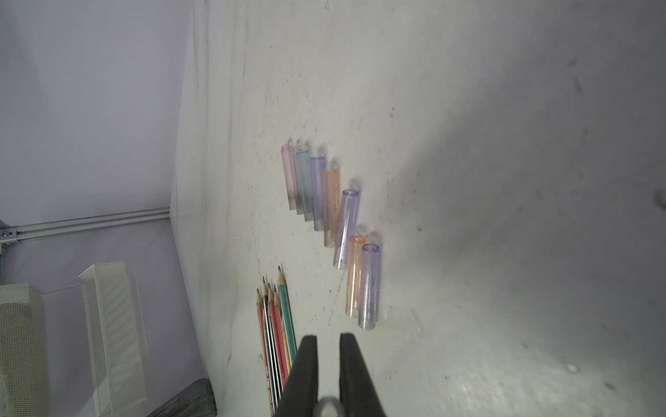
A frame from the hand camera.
The distance between the camera and pixel (246, 179) comes out to 271 mm.
Pixel (113, 380) is at a depth of 534 mm.
Pixel (601, 204) sits 74 mm from the camera.
The camera depth at pixel (110, 152) is 544 mm.
The distance from the camera to pixel (534, 51) is 81 mm.
Measured from the camera, pixel (249, 355) is 350 mm away.
The camera sees pixel (78, 61) at a depth of 368 mm.
